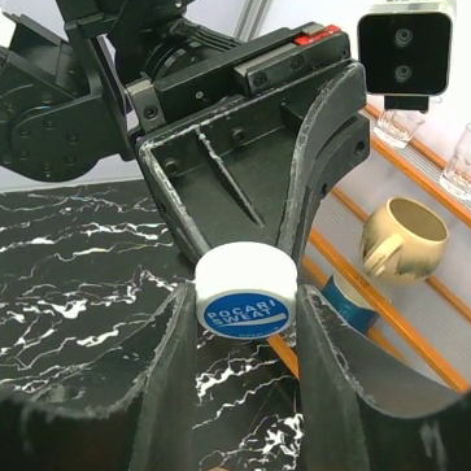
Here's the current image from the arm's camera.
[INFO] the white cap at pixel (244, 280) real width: 3 cm.
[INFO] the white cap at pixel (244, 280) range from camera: 13 cm.
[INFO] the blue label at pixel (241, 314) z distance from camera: 14 cm.
